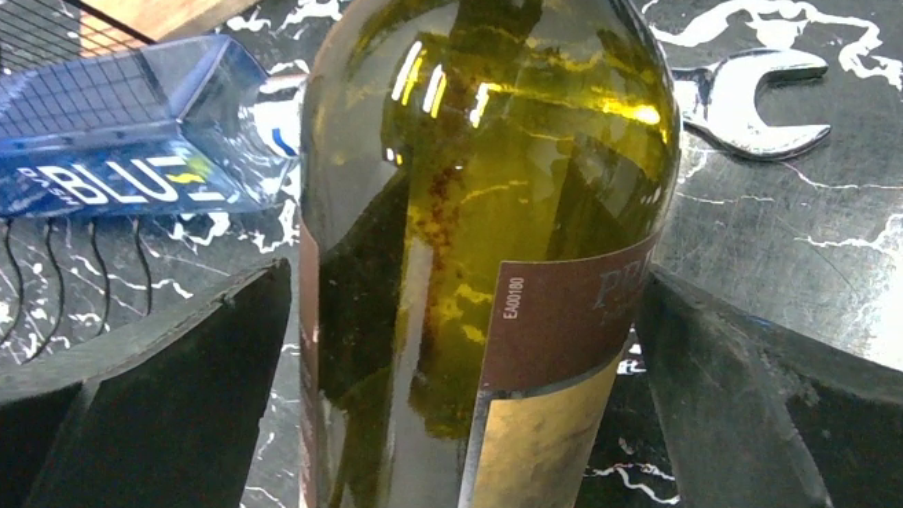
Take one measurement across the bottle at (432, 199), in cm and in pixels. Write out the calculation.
Real span: about 6.5 cm
Opposite edges: (301, 199), (665, 199)
Span in pixels = 665 - 301 = 364 px
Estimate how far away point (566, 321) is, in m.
0.098
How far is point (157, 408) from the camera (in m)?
0.086
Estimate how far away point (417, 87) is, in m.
0.089
